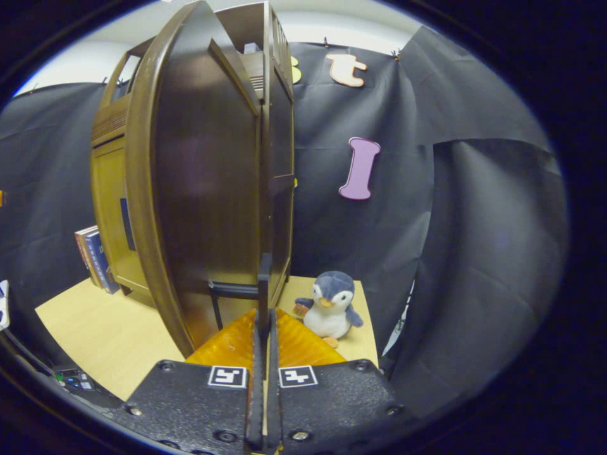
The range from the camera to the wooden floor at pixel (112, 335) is 30.3 cm.
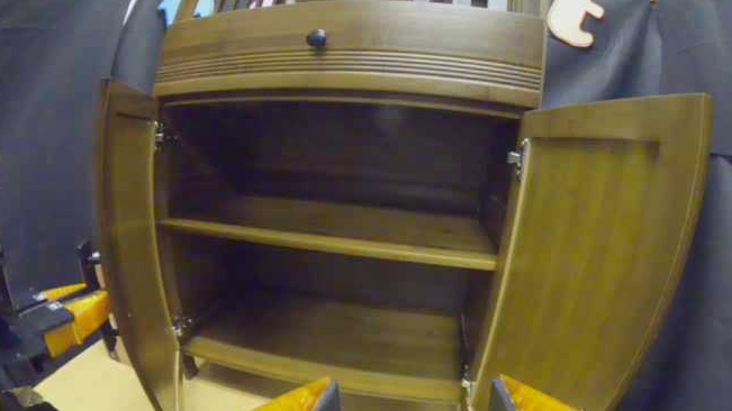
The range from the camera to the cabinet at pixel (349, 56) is 42.6 cm.
